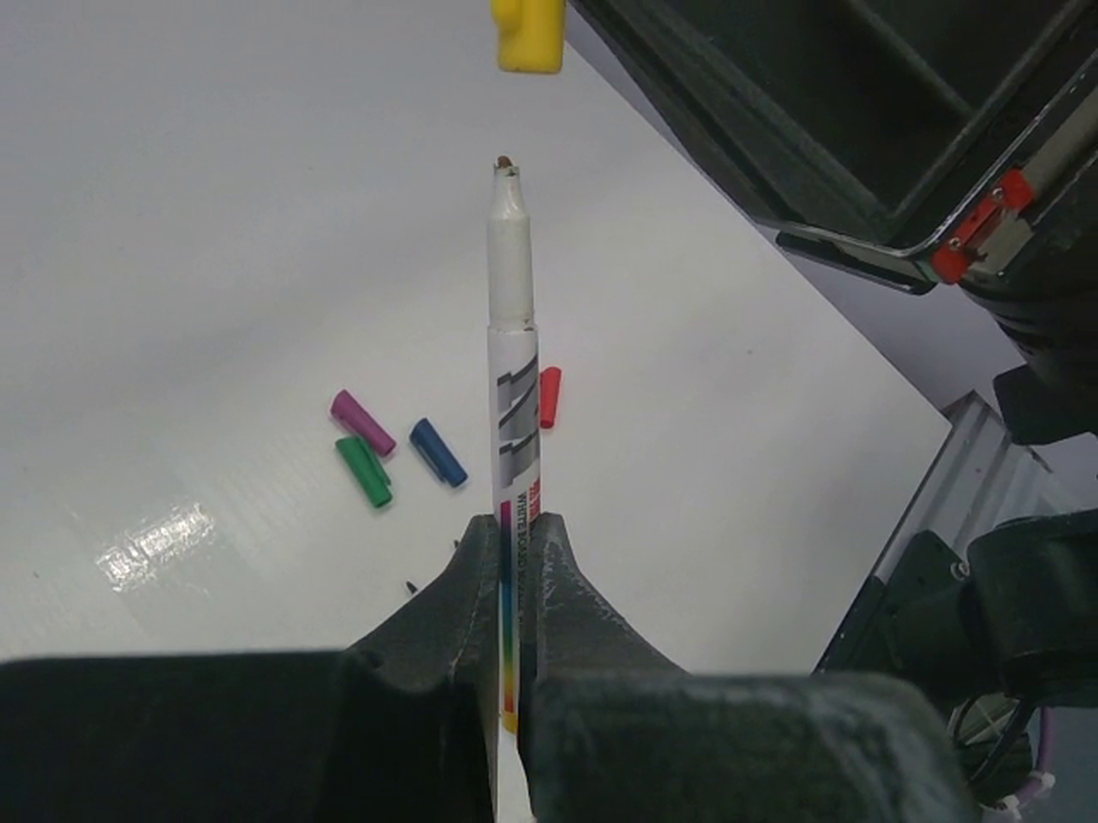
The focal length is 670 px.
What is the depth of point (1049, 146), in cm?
10.5
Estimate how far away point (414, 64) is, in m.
0.540
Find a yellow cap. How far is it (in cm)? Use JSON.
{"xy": [532, 24], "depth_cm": 10.5}
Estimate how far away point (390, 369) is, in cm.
39.0
